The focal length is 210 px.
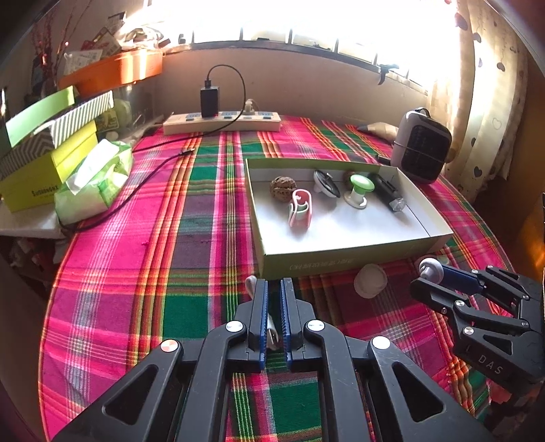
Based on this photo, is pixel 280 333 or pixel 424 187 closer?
pixel 280 333

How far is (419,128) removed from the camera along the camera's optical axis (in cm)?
26.9

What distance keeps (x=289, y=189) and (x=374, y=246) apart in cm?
11.0

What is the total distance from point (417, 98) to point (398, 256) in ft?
2.327

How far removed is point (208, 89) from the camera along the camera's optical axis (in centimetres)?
34.2

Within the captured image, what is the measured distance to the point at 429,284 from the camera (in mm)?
122

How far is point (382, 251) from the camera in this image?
17.2 centimetres

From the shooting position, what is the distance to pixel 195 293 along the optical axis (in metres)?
0.157

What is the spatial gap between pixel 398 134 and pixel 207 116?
384 mm

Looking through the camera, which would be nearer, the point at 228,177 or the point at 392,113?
the point at 228,177

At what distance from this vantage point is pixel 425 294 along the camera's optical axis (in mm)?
124

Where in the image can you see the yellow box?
(37, 183)

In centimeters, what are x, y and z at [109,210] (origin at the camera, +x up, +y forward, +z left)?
(2.7, 20.7, 20.7)

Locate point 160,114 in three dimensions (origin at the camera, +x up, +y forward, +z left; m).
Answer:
(0.349, 0.493, 0.333)

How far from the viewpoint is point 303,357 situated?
67 mm

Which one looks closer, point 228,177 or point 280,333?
point 280,333

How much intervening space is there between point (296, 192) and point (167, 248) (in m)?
0.149

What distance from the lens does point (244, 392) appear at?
11.0cm
